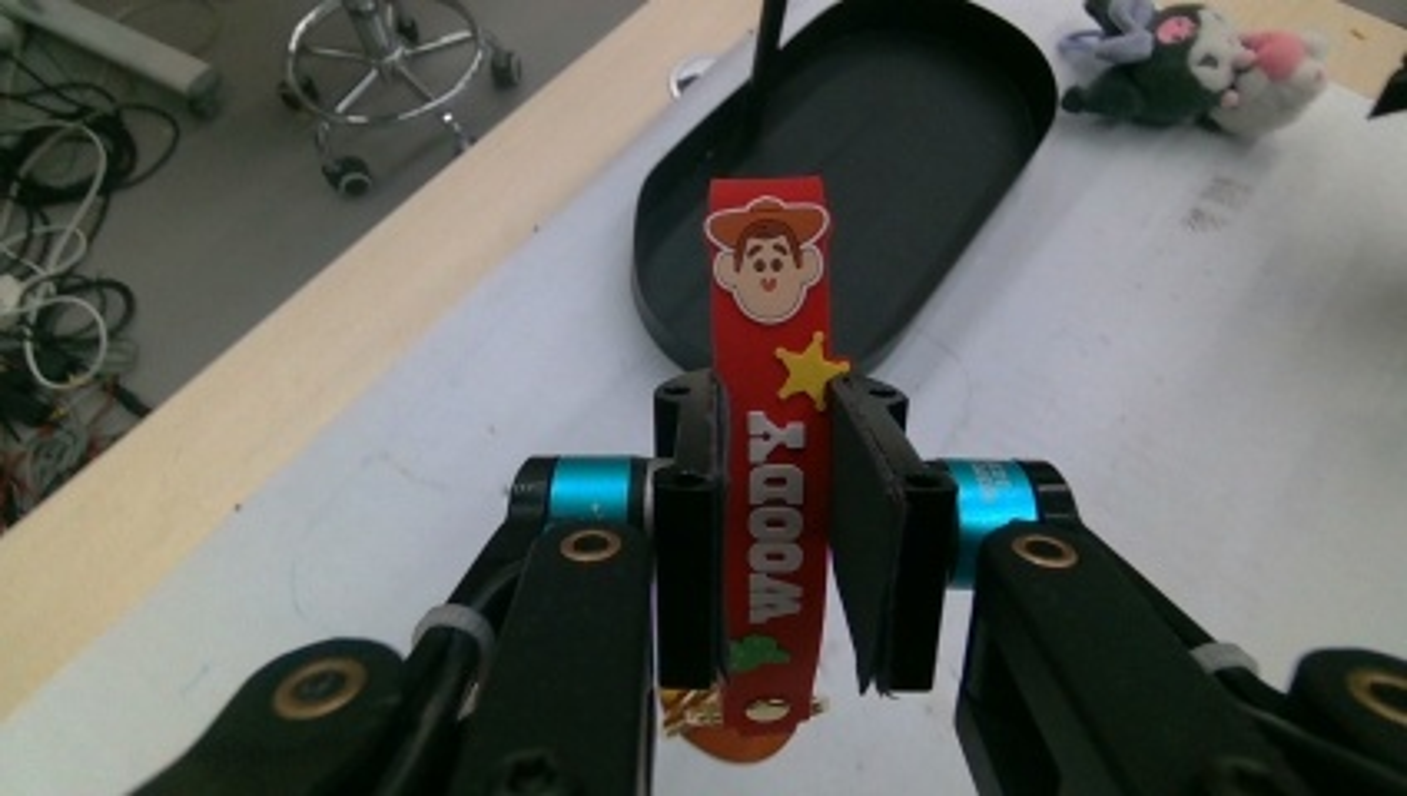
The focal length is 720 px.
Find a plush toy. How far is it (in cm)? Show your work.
Position in the image: (1282, 81)
Edge pixels: (1242, 71), (1312, 101)
Apparent span = sqrt((1312 - 1242)^2 + (101 - 71)^2) = 76 px
Real span: about 4.1 cm
Distance = focal length * real span / apparent span = 720 * 4.1 / 76 = 38.8 cm
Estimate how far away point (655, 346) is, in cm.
36.6
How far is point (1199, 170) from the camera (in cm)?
42.5
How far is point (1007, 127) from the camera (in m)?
0.434
